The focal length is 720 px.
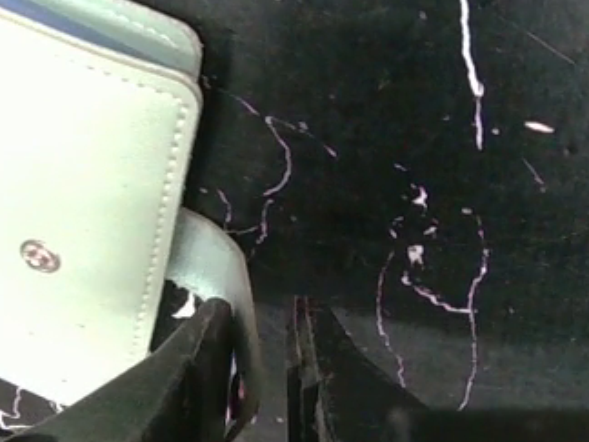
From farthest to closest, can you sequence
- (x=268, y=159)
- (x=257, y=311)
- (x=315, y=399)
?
(x=257, y=311)
(x=268, y=159)
(x=315, y=399)

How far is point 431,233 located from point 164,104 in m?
0.056

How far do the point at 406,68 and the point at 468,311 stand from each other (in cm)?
5.4

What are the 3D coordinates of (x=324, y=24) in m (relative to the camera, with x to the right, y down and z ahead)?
(0.005, -0.033, 0.121)

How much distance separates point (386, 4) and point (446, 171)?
0.106 feet

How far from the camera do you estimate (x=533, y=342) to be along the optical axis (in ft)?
0.481

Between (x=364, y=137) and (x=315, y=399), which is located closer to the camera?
(x=315, y=399)

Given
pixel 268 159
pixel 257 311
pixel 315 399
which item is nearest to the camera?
pixel 315 399

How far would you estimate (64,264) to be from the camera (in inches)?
5.94

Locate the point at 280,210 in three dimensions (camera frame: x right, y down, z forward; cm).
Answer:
(-0.3, -0.2, 14.8)

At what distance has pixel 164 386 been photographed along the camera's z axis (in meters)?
0.093

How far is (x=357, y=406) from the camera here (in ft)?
0.279

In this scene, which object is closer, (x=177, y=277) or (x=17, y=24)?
(x=17, y=24)

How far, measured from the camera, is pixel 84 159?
13.2 centimetres

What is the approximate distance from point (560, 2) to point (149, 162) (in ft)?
0.240

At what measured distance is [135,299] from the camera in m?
0.153

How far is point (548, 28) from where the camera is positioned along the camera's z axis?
110 millimetres

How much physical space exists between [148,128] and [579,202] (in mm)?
77

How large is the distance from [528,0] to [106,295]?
0.101 m

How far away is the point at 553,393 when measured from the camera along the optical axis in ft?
0.502

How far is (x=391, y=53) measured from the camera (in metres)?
0.120

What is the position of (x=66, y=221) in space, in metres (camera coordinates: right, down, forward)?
(-0.046, 0.000, 0.143)
